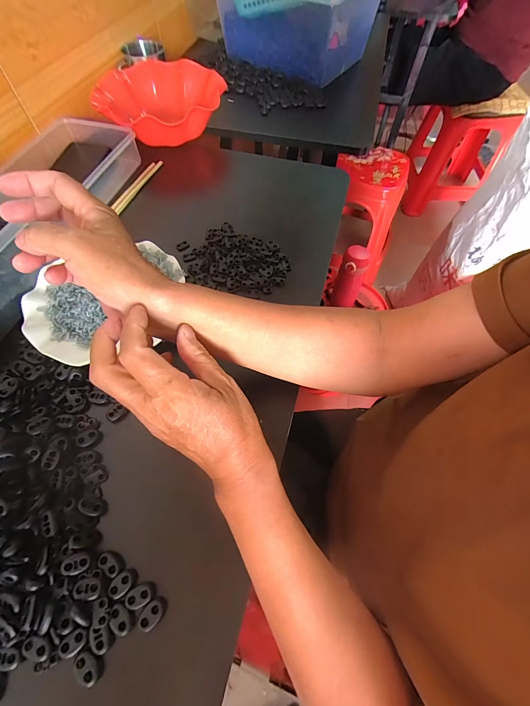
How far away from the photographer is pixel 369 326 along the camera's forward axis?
281 millimetres

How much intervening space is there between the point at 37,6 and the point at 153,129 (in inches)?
8.80

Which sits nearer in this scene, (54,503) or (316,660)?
(316,660)

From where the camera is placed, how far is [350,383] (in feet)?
0.968

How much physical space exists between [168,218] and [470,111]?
55.17 inches

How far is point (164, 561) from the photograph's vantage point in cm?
26.4

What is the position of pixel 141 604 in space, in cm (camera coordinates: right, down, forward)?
(-9.7, 19.7, 24.0)

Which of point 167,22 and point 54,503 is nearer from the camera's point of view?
point 54,503

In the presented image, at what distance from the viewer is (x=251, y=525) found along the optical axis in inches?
8.49

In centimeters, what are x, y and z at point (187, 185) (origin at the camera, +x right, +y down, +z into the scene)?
(-14.0, -30.1, 55.2)

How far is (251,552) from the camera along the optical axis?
215mm

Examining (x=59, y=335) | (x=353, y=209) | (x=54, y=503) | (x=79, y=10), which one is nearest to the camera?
(x=54, y=503)

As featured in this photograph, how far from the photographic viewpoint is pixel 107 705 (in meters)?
0.220

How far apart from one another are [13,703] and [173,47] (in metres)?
1.230

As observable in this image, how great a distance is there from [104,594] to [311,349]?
0.847 ft

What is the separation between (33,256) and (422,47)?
1.444 metres

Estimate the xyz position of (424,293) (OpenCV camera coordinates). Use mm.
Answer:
(523, -196, 1008)

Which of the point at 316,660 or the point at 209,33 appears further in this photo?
the point at 209,33

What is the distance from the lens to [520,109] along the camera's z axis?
1.216 meters

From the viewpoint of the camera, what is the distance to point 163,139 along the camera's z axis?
54.9 centimetres

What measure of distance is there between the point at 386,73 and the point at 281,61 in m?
0.662

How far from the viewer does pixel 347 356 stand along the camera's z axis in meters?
0.279

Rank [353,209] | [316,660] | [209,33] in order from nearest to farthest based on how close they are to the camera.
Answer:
[316,660] < [209,33] < [353,209]
